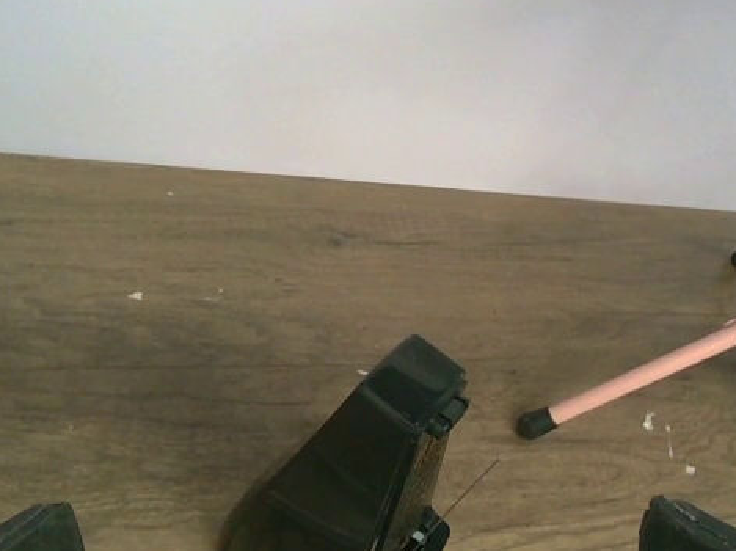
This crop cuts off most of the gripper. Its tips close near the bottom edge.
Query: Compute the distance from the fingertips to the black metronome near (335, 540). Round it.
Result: about 17 cm
